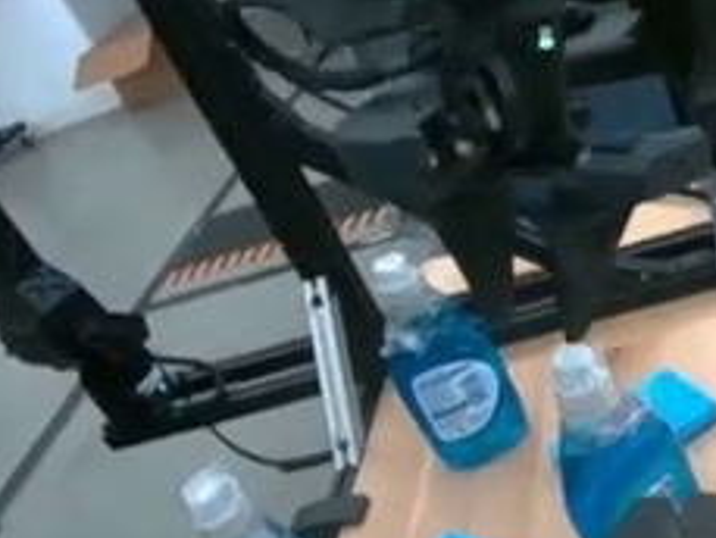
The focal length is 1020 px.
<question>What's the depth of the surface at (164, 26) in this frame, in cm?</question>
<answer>Around 74.8 cm</answer>
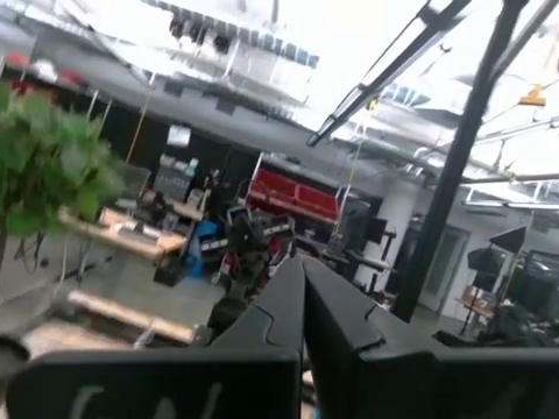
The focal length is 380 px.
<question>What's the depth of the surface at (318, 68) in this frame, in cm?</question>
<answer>Around 394.7 cm</answer>
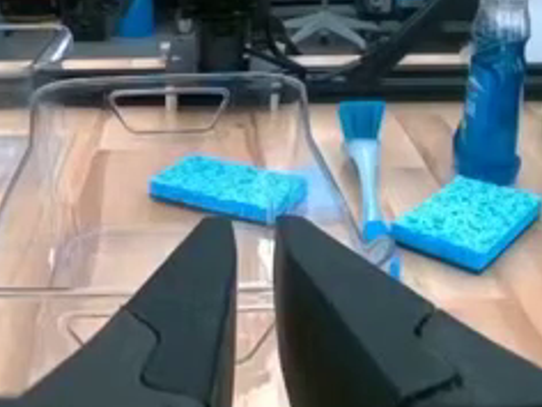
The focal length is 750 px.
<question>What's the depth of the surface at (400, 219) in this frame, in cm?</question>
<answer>Around 50.6 cm</answer>
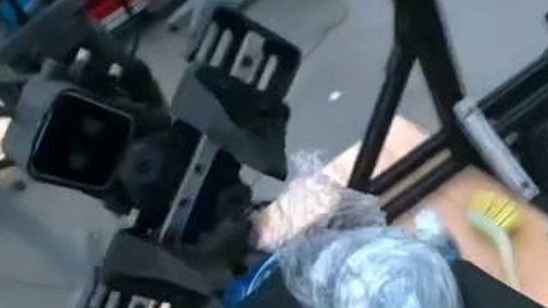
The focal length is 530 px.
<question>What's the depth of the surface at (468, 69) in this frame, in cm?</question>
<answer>Around 223.3 cm</answer>
